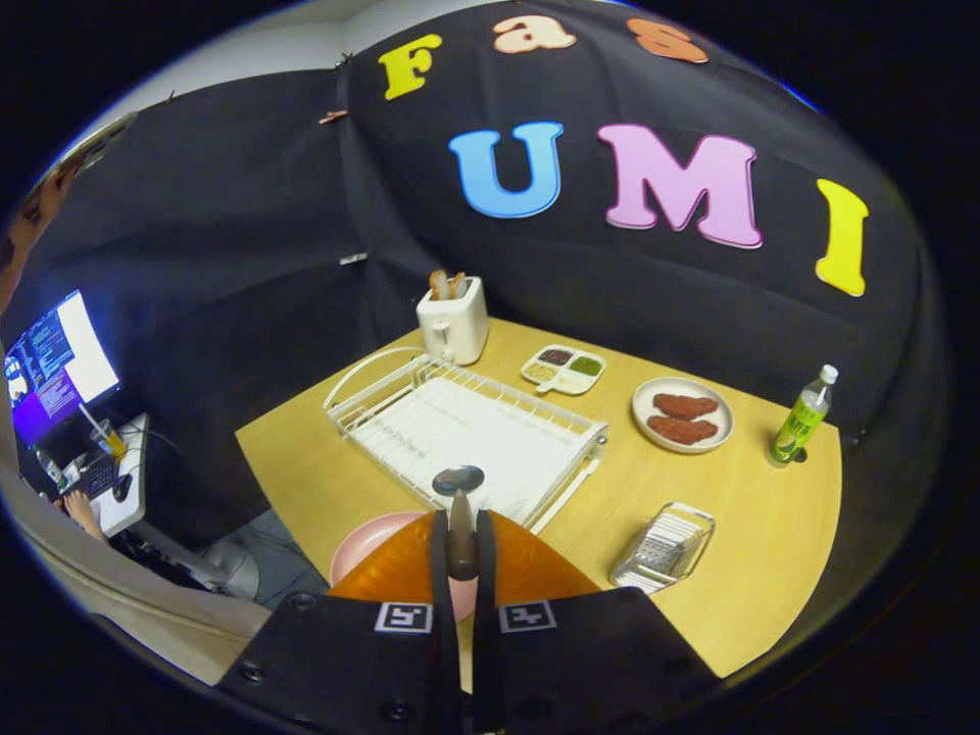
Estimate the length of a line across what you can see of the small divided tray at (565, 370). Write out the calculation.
Actual size ≈ 16.9 cm
Edges: (522, 367), (602, 372)
Size in the image = √((602 - 522)² + (372 - 367)²) = 80 px
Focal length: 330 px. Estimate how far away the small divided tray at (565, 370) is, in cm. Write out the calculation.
Depth = focal length · actual size / size in the image = 330 · 16.9 / 80 = 69.7 cm
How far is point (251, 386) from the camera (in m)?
0.942
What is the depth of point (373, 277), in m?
1.115
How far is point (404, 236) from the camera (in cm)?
102.2
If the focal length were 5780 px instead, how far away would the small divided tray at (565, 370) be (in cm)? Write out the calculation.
Depth = focal length · actual size / size in the image = 5780 · 16.9 / 80 = 1221.0 cm
